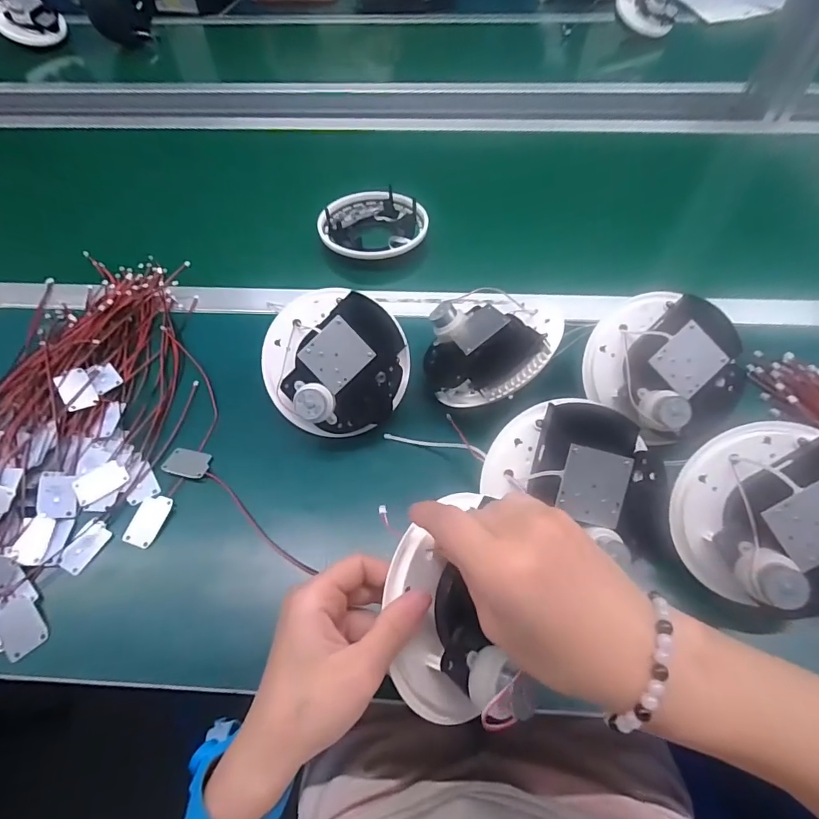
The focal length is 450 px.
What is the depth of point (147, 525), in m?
0.358
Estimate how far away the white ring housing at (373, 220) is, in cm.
57.3
